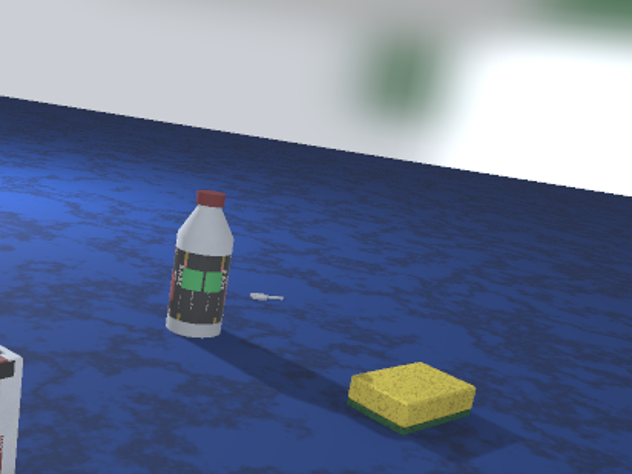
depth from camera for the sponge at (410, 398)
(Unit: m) approx. 0.606 metres
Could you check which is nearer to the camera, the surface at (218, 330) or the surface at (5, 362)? the surface at (5, 362)
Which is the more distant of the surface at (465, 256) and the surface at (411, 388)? the surface at (465, 256)
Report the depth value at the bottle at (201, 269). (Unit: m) approx. 0.731 metres
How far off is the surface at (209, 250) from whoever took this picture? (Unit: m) approx. 0.729 metres
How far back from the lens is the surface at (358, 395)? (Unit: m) approx. 0.630 metres
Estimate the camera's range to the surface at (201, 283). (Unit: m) approx. 0.734 metres
